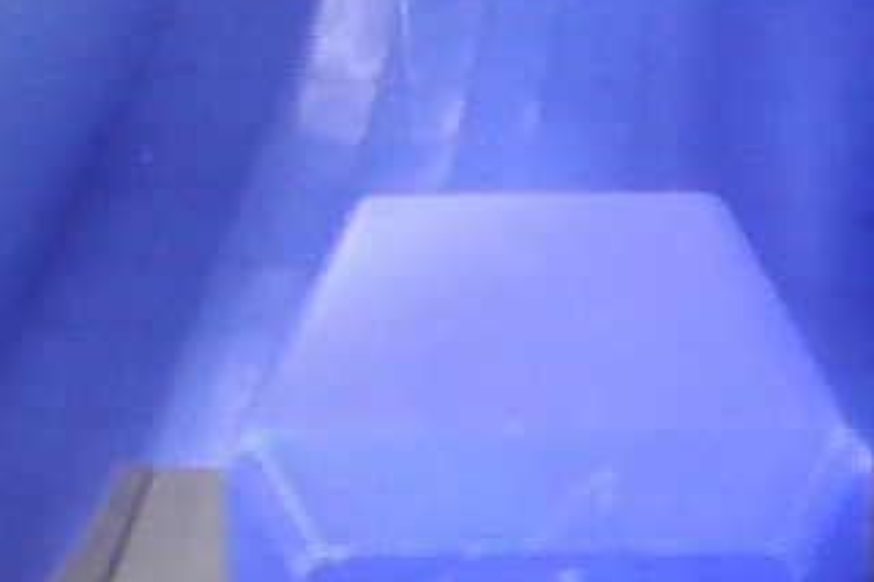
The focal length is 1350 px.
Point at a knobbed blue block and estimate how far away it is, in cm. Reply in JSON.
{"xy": [550, 485], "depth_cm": 8.1}
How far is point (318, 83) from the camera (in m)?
0.496
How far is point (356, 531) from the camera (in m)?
0.078
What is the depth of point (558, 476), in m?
0.081
